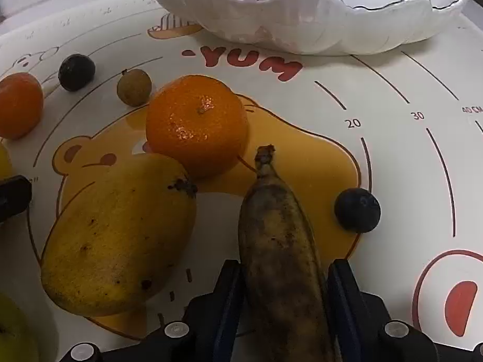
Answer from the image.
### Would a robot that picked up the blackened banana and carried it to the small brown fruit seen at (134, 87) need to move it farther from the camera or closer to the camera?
farther

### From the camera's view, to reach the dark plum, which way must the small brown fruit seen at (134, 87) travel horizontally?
right

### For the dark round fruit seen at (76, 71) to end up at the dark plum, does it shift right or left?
right

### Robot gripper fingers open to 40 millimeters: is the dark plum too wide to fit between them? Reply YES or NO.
NO

